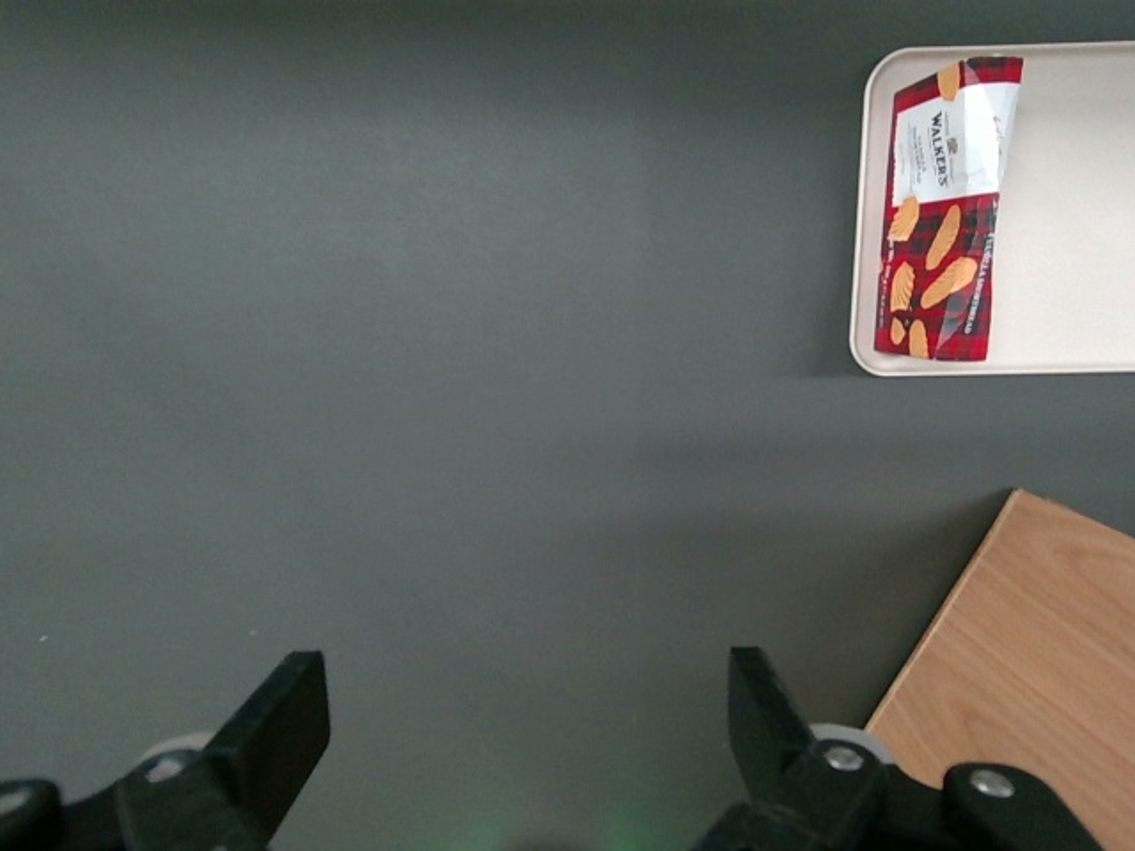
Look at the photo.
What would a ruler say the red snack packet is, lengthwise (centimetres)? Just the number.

21

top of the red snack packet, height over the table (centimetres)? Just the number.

11

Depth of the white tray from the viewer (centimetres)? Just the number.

59

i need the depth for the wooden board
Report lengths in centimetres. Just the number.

54

